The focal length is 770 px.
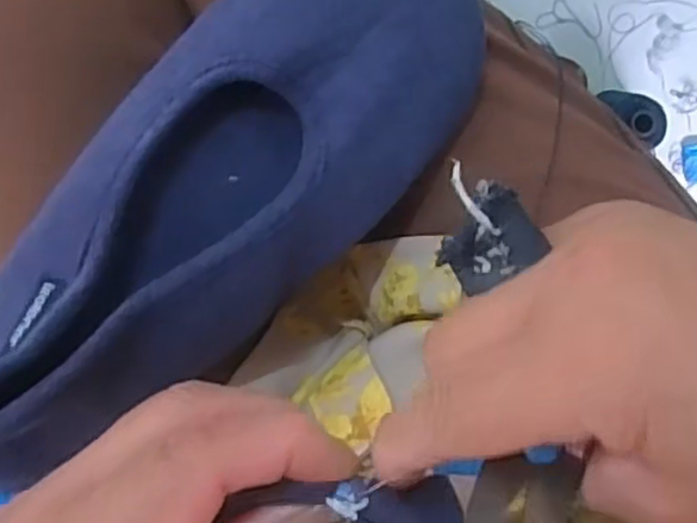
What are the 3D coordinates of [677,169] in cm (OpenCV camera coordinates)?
(34.5, -9.6, 76.0)

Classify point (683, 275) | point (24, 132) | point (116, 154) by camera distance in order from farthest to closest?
point (24, 132)
point (116, 154)
point (683, 275)

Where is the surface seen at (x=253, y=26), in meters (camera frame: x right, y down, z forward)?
(-0.035, -0.088, 0.286)

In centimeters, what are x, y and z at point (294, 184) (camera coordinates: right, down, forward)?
(-1.9, -3.0, 28.7)

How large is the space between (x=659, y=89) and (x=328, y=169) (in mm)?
587

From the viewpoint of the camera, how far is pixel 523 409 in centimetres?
16.9

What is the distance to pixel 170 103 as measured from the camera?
287mm

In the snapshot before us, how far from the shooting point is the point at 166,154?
0.949 feet

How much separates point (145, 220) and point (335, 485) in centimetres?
13.1

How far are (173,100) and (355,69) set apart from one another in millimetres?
67

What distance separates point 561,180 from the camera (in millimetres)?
300

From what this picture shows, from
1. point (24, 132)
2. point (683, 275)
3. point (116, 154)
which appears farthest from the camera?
point (24, 132)

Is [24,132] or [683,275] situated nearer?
[683,275]

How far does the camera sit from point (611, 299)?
6.44 inches

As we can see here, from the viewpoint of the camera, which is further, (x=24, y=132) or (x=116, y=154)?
(x=24, y=132)

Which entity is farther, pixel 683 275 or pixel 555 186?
pixel 555 186

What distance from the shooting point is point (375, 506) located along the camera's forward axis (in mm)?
212

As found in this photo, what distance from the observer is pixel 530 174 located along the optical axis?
11.77 inches

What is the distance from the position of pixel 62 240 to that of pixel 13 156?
58 mm

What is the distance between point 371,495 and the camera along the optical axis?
0.21 metres

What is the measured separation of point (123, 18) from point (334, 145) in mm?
116

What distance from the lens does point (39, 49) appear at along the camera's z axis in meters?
0.32

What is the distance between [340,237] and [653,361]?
6.17 inches
